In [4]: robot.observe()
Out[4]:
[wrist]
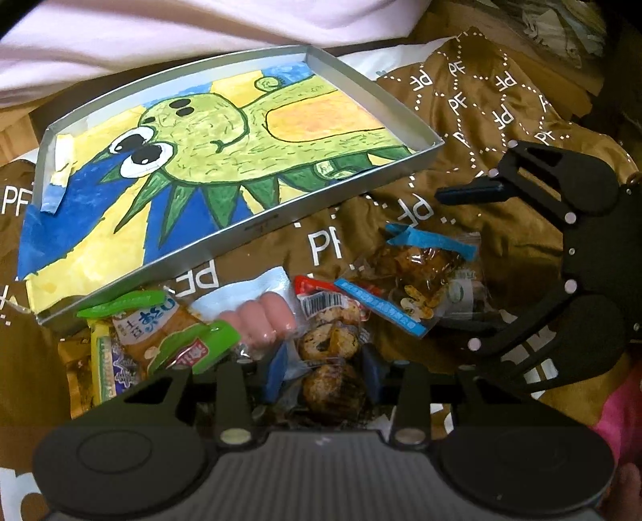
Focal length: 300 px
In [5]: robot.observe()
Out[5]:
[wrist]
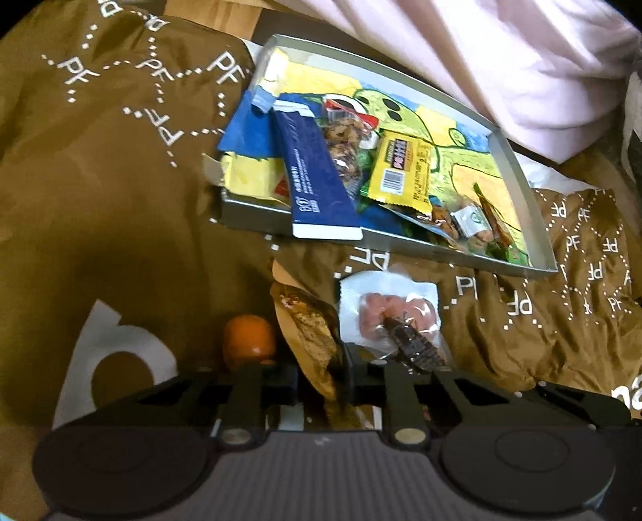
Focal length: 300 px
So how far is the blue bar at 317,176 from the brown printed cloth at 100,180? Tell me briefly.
My estimate is 13.5 centimetres.
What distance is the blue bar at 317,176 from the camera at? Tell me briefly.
The blue bar at 317,176 sits about 19.3 centimetres away.
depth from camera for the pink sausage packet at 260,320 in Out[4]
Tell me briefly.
It's 17.0 centimetres away.
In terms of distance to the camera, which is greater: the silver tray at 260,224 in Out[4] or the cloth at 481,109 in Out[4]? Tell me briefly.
The cloth is further.
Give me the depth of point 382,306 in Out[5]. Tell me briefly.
I'd estimate 19.7 centimetres.
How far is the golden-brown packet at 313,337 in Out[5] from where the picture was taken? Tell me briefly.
That's 13.1 centimetres.
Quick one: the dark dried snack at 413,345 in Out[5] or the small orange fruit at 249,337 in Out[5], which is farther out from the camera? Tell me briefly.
Farther: the dark dried snack
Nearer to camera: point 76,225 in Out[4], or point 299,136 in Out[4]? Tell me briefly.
Point 76,225 in Out[4], I think.
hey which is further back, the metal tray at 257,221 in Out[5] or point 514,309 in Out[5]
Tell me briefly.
Point 514,309 in Out[5] is further.
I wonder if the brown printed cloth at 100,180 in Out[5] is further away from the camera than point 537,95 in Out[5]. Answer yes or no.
No.
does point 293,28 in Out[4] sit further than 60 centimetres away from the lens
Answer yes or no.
No.
